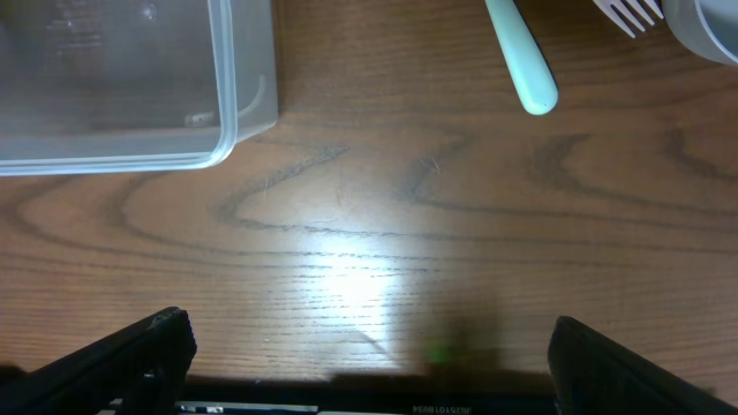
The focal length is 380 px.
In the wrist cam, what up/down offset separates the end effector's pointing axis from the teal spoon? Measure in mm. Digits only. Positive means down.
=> -46
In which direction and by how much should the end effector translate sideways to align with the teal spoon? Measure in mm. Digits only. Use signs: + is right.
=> 103
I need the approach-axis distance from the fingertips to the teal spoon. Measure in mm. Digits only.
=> 170
